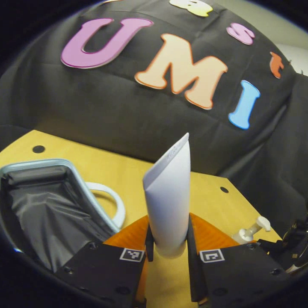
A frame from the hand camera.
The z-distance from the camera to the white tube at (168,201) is 7.4 cm.
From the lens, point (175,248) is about 9.4 cm away.
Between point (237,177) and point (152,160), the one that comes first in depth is point (152,160).
